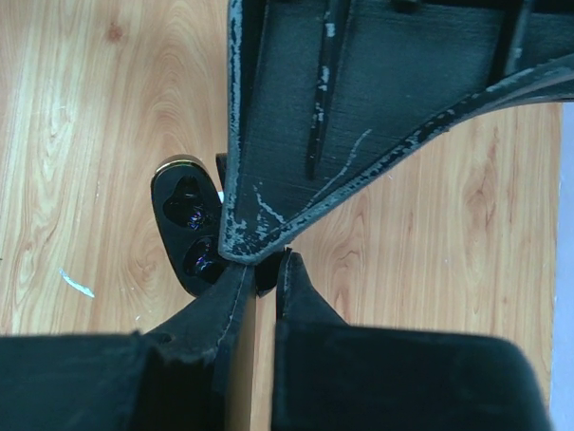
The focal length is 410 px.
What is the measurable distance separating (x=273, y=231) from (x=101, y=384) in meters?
0.084

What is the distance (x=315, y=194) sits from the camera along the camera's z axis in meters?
0.109

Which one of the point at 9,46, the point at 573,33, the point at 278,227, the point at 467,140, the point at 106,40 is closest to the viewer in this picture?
the point at 573,33

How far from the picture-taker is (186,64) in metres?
0.361

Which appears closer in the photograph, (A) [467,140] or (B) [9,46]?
(B) [9,46]

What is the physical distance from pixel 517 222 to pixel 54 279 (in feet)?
1.761

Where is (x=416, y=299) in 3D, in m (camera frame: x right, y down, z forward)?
(0.146, 0.095, 0.464)

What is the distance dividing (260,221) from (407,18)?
63 mm

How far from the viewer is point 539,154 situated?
56.1cm

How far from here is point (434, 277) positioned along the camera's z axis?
0.476 meters

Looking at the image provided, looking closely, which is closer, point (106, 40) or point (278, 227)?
point (278, 227)

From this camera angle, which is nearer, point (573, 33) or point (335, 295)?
point (573, 33)

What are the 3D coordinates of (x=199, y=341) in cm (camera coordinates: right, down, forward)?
(-1.6, 2.3, 7.3)

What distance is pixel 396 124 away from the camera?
9.9 centimetres

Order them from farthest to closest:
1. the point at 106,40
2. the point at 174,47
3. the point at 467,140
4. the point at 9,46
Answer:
the point at 467,140 → the point at 174,47 → the point at 106,40 → the point at 9,46

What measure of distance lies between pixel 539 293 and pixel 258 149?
1.892ft

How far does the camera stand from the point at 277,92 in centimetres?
10.5

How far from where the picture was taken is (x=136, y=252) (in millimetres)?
339

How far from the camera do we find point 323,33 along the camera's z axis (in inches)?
3.68

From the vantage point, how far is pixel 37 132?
311 mm

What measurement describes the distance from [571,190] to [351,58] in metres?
0.598

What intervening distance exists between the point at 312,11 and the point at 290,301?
0.070m

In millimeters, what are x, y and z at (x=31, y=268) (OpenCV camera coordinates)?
(-197, 40, 307)
